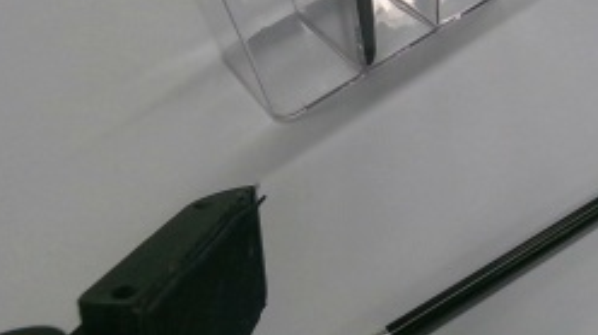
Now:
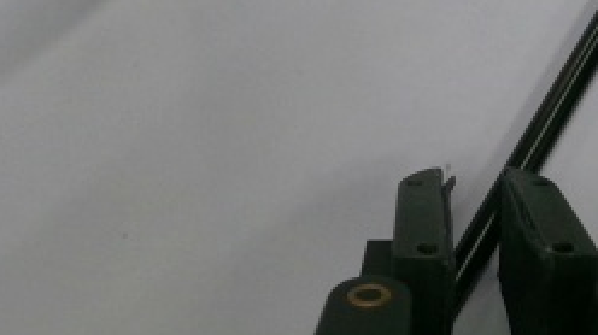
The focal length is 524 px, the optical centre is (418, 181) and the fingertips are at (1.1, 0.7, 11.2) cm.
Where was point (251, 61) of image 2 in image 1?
[382, 199]
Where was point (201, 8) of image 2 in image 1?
[354, 164]
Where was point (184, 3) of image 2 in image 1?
[344, 161]
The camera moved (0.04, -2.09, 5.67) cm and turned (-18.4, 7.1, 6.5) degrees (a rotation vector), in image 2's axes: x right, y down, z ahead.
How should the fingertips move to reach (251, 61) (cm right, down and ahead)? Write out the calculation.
Same point in image 1: (382, 199)
Lens distortion: small
Corrected for the turn = (382, 199) rotated by (18.4, -7.1, -6.5) degrees = (305, 34)
Shift in x = 305 - 251 = 54 px
Pixels from centre = 305 - 418 = -113 px
Depth = (focal length × move right - pixels from centre × move ahead) / shift = (524 × 0.04 - (-113) × 5.67) / 54 = (20.96 - (-640.71)) / 54 = 661.67 / 54 = 12.3 cm
Right of the camera = (x - centre x) × depth / focal length = (251 - 418) × 12.3 / 524 = -3.9 cm
Down from the camera = (y - centre y) × depth / focal length = (61 - 181) × 12.3 / 524 = -2.8 cm
Offset = (right, down, depth) - fingertips = (-3.9, -2.8, 12.3) - (1.1, 0.7, 11.2) = (-5.0, -3.5, 1.1) cm
Would closing now pinch that exact spot? no
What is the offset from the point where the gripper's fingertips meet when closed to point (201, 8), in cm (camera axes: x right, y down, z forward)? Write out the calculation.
Same point in image 1: (354, 164)
Lens distortion: small
Corrected for the turn = (354, 164) rotated by (18.4, -7.1, -6.5) degrees = (268, -3)
Shift in x = 268 - 201 = 67 px
Pixels from centre = 268 - 418 = -150 px
Depth = (focal length × move right - pixels from centre × move ahead) / shift = (524 × 0.04 - (-150) × 5.67) / 67 = (20.96 - (-850.5)) / 67 = 871.46 / 67 = 13.0 cm
Right of the camera = (x - centre x) × depth / focal length = (201 - 418) × 13.0 / 524 = -5.4 cm
Down from the camera = (y - centre y) × depth / focal length = (8 - 181) × 13.0 / 524 = -4.3 cm
Offset = (right, down, depth) - fingertips = (-5.4, -4.3, 13.0) - (1.1, 0.7, 11.2) = (-6.5, -5.0, 1.8) cm
Would closing now pinch that exact spot? no
